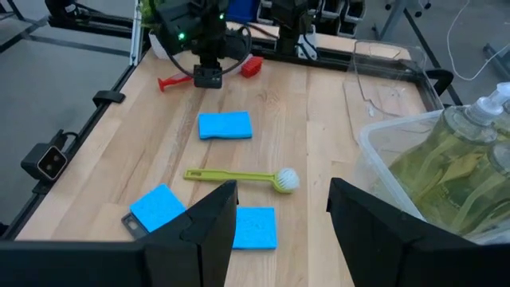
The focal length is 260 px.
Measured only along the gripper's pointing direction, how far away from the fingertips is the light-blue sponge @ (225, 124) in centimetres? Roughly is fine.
Close to 40 centimetres.
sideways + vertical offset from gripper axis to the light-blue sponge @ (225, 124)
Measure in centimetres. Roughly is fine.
Move the gripper 7 centimetres to the left and 9 centimetres down.
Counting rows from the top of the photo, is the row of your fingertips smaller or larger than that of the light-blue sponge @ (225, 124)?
The row number is larger for the fingertips.
